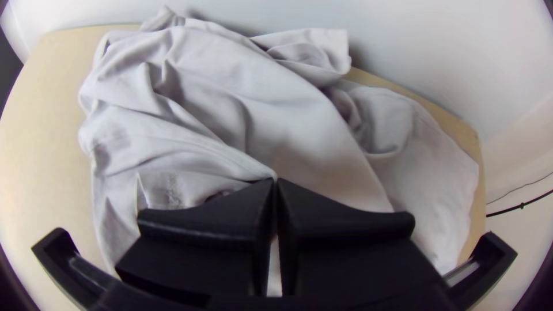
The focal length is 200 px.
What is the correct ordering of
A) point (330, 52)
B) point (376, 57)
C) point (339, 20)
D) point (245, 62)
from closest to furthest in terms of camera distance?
1. point (245, 62)
2. point (330, 52)
3. point (339, 20)
4. point (376, 57)

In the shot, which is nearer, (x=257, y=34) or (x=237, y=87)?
(x=237, y=87)

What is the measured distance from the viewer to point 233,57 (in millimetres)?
162

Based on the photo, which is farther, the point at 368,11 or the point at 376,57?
the point at 376,57

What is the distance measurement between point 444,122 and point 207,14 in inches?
16.81

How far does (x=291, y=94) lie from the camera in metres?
0.155

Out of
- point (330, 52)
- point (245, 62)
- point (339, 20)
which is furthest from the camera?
point (339, 20)

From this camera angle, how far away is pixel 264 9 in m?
0.229

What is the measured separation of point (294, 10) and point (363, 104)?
0.150m

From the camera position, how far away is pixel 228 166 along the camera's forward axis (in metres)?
0.123

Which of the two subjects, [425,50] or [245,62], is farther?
[425,50]

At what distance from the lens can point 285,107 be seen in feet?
0.514

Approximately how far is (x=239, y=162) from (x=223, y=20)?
0.230 metres

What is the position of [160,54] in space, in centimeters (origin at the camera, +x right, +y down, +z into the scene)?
(-10.9, -7.3, 15.4)

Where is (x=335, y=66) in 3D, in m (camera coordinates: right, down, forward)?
(0.060, -0.065, 0.185)

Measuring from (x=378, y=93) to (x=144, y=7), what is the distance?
0.370 meters

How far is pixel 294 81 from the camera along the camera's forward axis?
0.154 metres

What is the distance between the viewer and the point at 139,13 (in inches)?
9.02

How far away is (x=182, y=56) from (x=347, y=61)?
0.520 ft

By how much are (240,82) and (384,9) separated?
0.203 m

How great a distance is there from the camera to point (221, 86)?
0.527 feet

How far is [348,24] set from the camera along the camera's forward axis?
0.225 metres

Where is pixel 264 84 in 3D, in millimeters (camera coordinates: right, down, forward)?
(-9, -38, 158)
